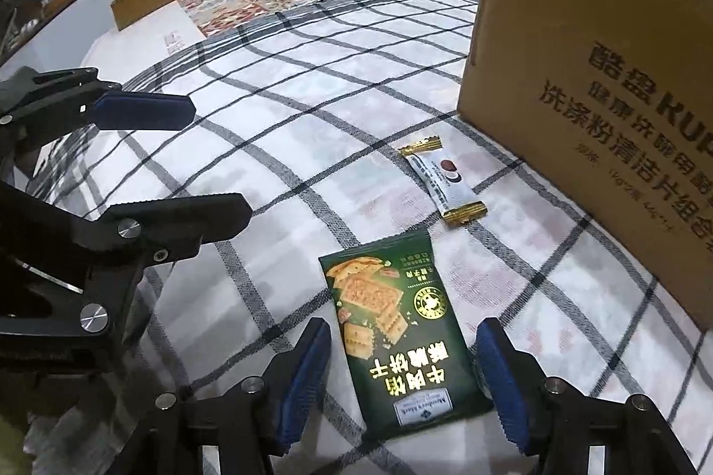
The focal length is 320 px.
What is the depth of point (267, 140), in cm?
18.4
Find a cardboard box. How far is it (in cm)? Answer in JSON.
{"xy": [610, 70], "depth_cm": 10.4}
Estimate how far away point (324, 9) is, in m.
0.319
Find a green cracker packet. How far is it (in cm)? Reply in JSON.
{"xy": [405, 349], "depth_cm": 11.6}
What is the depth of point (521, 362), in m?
0.088
